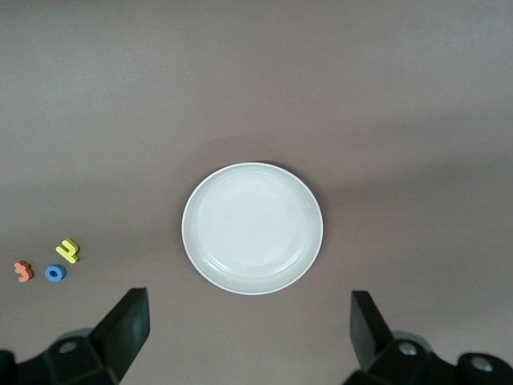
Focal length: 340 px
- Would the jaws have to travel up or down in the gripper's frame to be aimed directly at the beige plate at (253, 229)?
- down
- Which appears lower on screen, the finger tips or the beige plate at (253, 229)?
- the finger tips
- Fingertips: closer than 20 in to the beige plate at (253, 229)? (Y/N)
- Y
